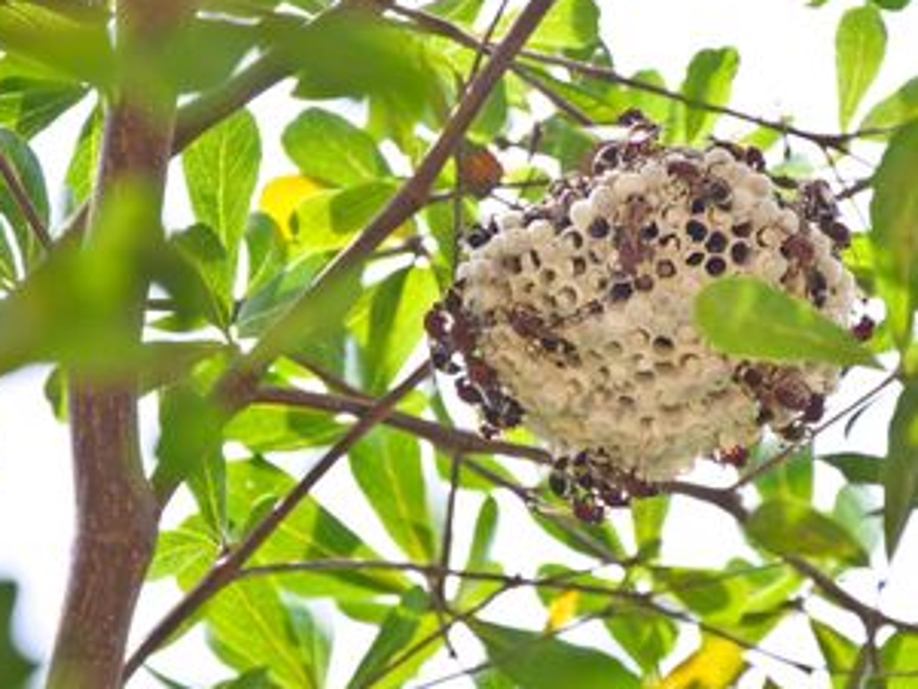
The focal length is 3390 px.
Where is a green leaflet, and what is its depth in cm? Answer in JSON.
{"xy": [773, 324], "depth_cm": 79.3}
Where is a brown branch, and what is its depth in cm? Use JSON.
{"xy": [266, 525], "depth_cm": 103.8}
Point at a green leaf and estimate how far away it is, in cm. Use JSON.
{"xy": [916, 211], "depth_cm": 77.6}
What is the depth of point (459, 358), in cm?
103.7
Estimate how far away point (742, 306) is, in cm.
78.9
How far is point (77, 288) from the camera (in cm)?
53.2
